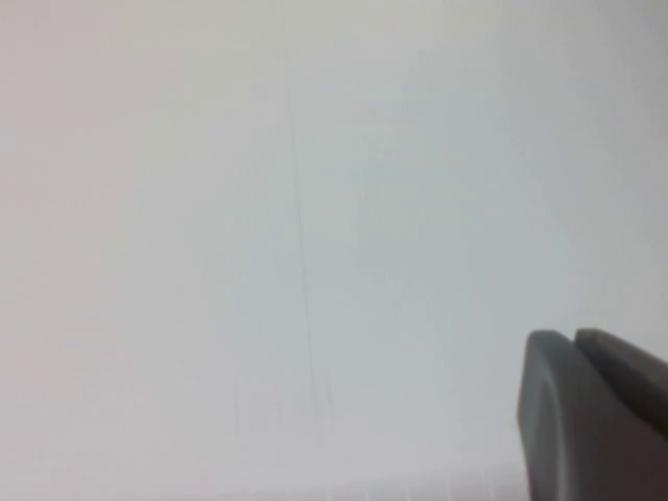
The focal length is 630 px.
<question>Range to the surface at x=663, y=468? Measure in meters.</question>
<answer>0.066m</answer>
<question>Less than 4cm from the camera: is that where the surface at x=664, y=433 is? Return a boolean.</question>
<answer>False</answer>
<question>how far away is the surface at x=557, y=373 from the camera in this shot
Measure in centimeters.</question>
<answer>9.5cm</answer>
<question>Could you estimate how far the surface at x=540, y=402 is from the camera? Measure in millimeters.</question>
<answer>105mm</answer>
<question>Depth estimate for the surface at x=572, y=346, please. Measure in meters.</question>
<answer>0.103m</answer>
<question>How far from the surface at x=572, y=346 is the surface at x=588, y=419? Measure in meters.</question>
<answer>0.026m</answer>
